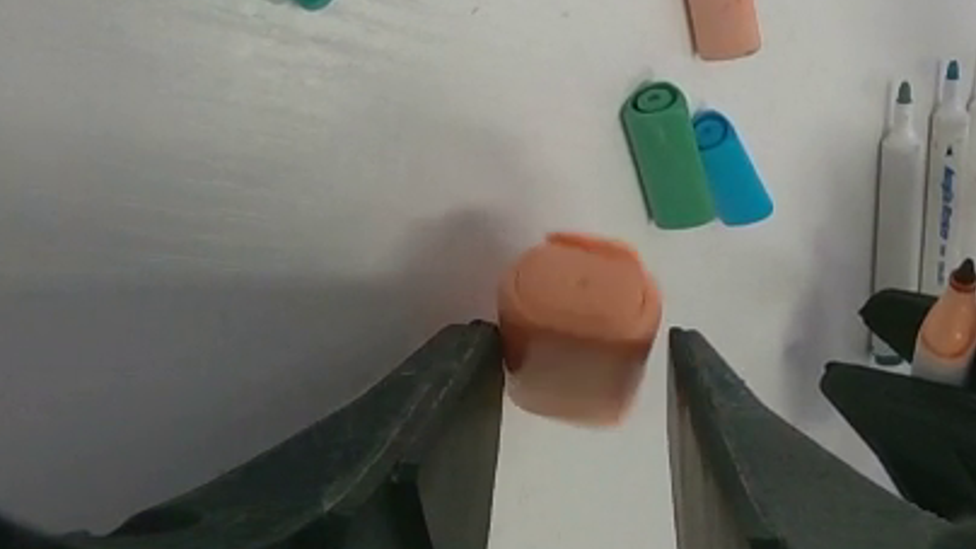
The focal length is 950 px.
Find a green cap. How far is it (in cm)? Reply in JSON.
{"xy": [655, 117], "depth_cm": 17.8}
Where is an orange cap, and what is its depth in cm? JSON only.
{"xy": [581, 305], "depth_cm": 14.3}
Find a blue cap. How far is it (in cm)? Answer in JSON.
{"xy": [740, 197], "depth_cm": 21.3}
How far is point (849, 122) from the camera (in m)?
0.27
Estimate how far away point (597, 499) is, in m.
0.21
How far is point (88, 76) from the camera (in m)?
0.10
